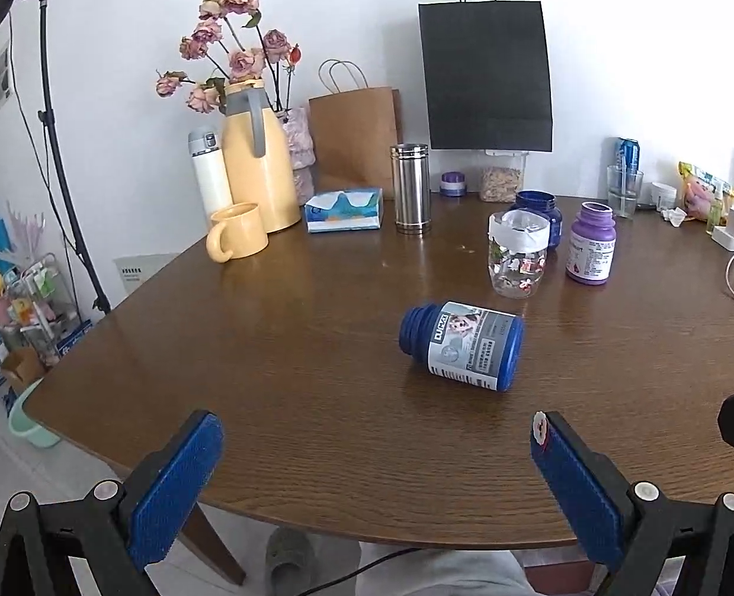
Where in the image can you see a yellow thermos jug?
[260, 162]

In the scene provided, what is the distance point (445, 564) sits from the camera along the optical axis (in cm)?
26.7

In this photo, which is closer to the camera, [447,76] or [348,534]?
[348,534]

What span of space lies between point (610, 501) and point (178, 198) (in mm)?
1218

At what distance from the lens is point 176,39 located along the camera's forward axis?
0.749 m

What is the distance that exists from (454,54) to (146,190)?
1011 mm

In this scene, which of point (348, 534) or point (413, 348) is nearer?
point (348, 534)

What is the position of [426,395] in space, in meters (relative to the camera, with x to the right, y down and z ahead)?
(0.050, 0.082, 0.297)

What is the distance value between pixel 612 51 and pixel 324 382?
925 millimetres

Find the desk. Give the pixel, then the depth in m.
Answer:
(272,357), 0.362 m

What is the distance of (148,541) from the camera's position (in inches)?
2.21

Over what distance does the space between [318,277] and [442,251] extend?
0.622 ft

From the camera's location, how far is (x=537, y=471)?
0.216m

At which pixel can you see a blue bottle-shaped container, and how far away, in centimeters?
(464, 345), 27.1 centimeters

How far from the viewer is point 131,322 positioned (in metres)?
0.451

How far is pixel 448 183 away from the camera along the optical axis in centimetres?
79.1

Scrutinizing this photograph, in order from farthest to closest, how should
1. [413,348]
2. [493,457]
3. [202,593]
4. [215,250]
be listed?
[202,593] > [215,250] > [413,348] > [493,457]

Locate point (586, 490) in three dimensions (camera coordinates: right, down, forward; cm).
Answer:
(5.4, 4.7, 6.9)

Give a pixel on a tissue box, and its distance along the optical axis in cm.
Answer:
(344,210), 61.9 cm

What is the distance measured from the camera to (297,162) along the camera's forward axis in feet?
2.572

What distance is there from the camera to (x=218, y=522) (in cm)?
88.5
